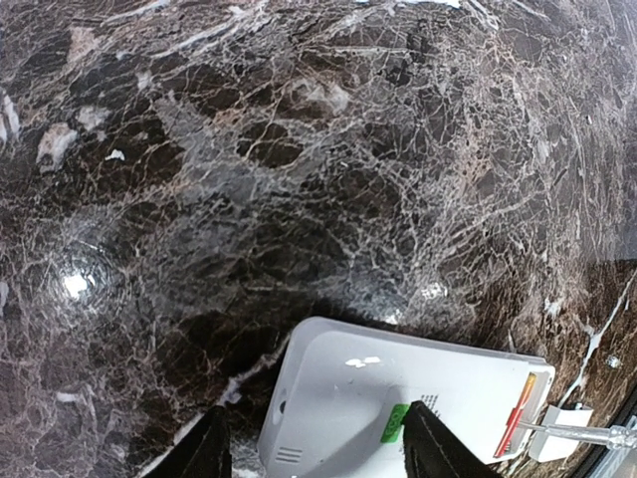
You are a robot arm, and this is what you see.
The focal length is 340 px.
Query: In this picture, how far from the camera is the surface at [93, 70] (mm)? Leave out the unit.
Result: 85
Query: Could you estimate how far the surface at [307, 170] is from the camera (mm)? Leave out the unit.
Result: 106
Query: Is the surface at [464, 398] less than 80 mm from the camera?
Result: no
